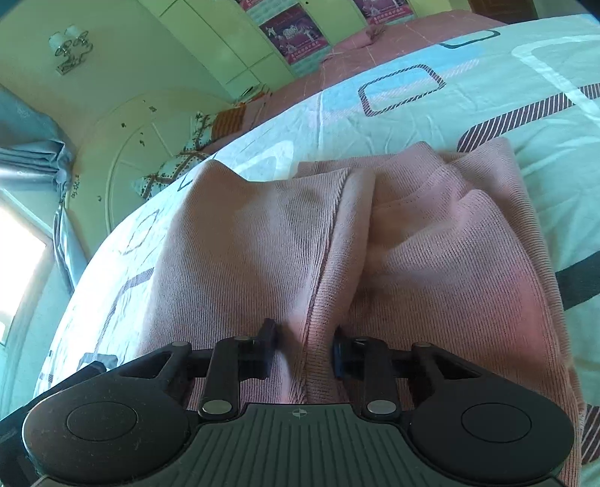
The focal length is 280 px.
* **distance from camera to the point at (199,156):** 1.283 m
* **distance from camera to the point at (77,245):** 0.902 m
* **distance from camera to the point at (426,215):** 0.142 m
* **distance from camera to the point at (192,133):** 1.616 m
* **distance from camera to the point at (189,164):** 1.241 m
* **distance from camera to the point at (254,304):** 0.149 m
